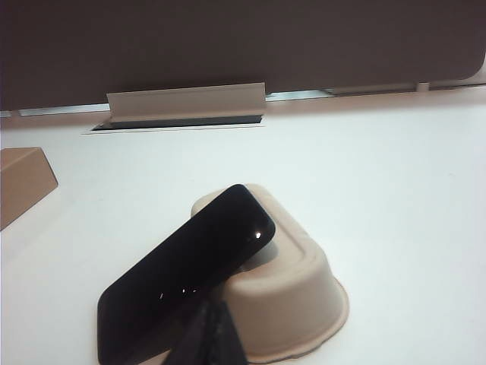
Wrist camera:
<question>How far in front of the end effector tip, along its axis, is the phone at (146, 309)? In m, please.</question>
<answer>0.106 metres.</answer>
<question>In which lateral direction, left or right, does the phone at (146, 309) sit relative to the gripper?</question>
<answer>Left.</answer>
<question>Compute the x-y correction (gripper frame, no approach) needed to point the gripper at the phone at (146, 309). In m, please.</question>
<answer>Left by 0.069 metres, down by 0.134 metres.</answer>
